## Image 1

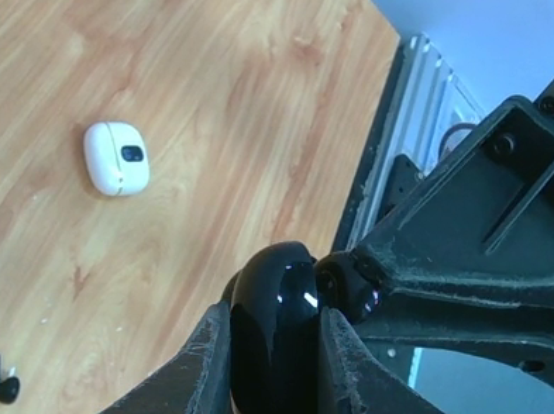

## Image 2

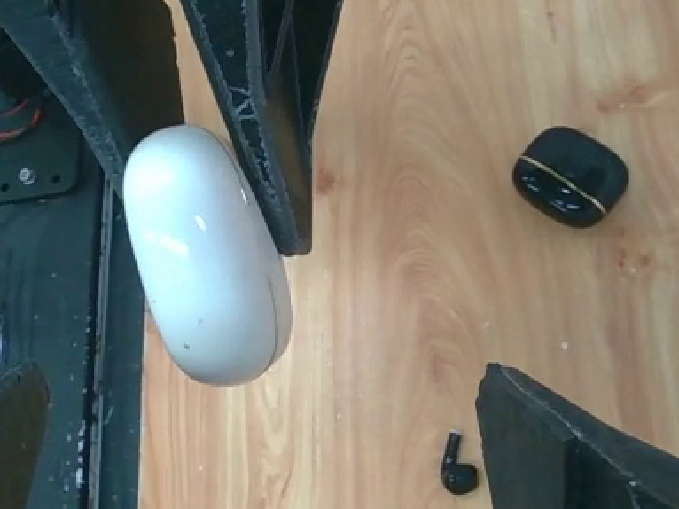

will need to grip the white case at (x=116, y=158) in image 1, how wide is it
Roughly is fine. approximately 4 cm
